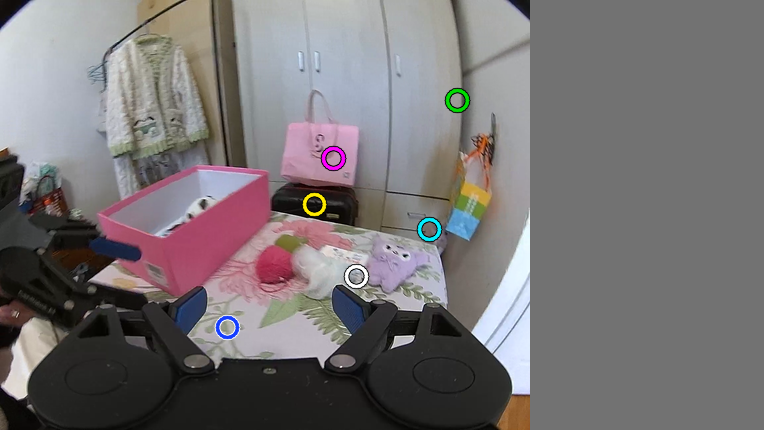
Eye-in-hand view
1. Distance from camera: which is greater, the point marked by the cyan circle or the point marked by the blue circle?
point marked by the cyan circle
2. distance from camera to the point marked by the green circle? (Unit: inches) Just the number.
28.2
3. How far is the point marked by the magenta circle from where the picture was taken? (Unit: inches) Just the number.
37.3
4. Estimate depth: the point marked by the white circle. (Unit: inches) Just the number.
13.8
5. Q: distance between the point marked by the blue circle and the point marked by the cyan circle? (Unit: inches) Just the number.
44.4
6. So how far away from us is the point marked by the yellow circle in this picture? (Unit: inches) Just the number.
38.4
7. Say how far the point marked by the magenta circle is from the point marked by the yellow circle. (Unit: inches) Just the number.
8.0
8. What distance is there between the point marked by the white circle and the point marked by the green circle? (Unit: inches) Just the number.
40.2
